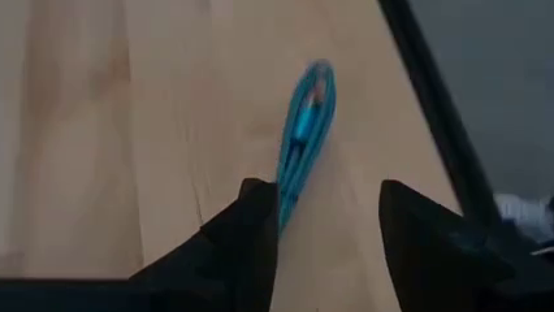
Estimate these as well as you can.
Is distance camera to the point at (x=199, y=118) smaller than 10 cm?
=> No
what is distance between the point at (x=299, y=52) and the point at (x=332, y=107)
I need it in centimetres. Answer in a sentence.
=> The segment joining the point at (x=299, y=52) and the point at (x=332, y=107) has a length of 4.3 cm.
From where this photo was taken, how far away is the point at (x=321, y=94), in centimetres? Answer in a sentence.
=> From the lens, the point at (x=321, y=94) is about 21.3 cm away.
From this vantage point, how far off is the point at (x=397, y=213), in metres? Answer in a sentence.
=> From the viewpoint of this photo, the point at (x=397, y=213) is 0.092 m away.
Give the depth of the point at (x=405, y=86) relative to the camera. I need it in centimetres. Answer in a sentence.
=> The depth of the point at (x=405, y=86) is 23.4 cm.
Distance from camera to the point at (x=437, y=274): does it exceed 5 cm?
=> Yes
